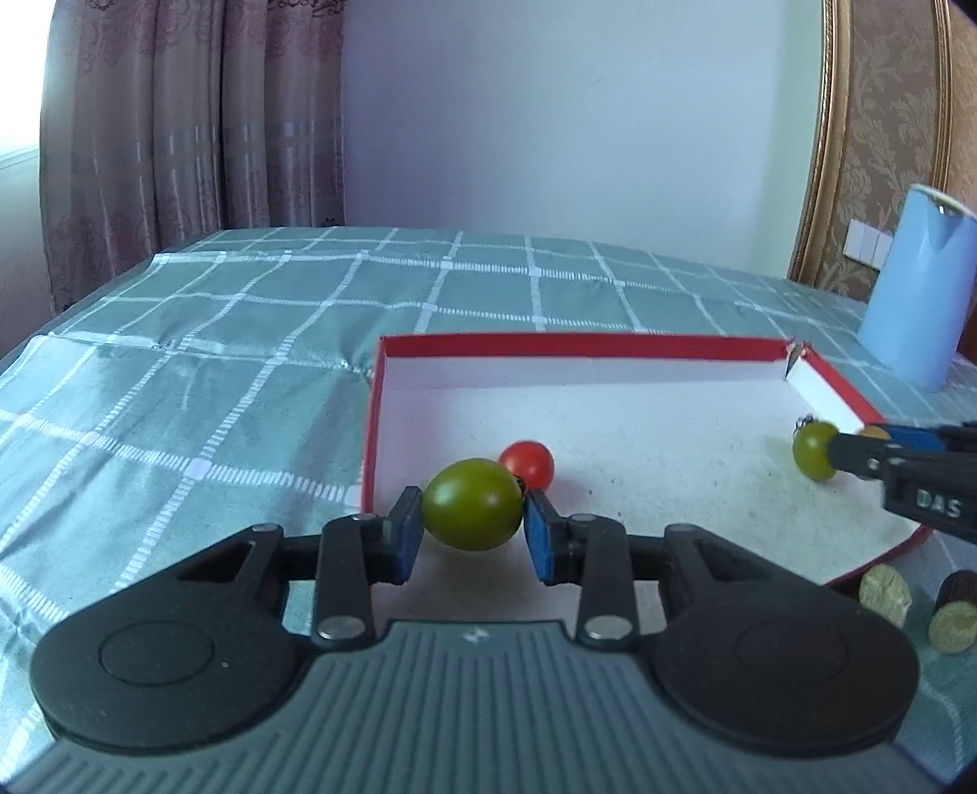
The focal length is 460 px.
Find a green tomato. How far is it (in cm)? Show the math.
Position in the image: (473, 502)
Edge pixels: (472, 458), (472, 550)
Size in pixels = 550 - 458 = 92 px
Actual size ≈ 3.0 cm
Depth = focal length * actual size / size in pixels = 460 * 3.0 / 92 = 15.0 cm
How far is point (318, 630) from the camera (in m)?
0.059
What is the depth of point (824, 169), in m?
0.696
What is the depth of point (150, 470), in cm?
19.2
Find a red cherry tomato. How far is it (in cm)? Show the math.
Position in the image: (527, 458)
Edge pixels: (512, 444), (551, 482)
Size in pixels = sqrt((551 - 512)^2 + (482 - 444)^2) = 54 px
Actual size ≈ 2.4 cm
Depth = focal length * actual size / size in pixels = 460 * 2.4 / 54 = 20.4 cm
